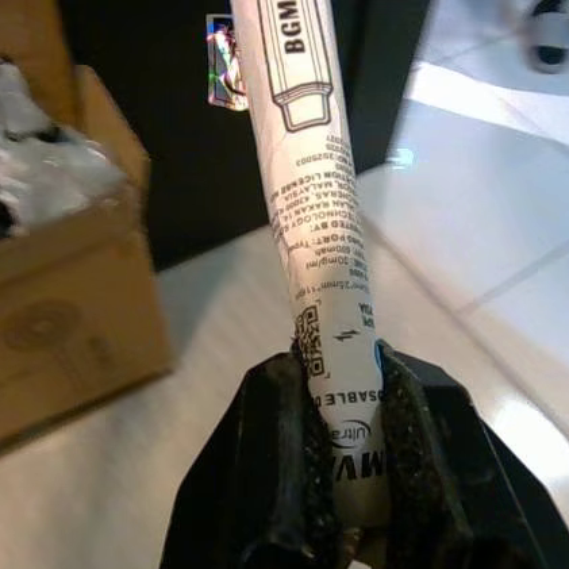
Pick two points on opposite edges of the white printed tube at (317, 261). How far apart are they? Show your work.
Real span ≈ 1.5 cm
Edges: (283, 267), (365, 255)
Span in pixels = √((365 − 283)² + (267 − 255)²) = 83 px
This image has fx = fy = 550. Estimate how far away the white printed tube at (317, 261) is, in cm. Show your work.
Depth = focal length × real span ÷ span in pixels = 550 × 1.5 ÷ 83 = 9.9 cm
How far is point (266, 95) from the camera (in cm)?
10.4
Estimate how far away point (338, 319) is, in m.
0.09
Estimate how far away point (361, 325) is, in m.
0.09
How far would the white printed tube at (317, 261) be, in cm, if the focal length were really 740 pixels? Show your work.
Depth = focal length × real span ÷ span in pixels = 740 × 1.5 ÷ 83 = 13.4 cm
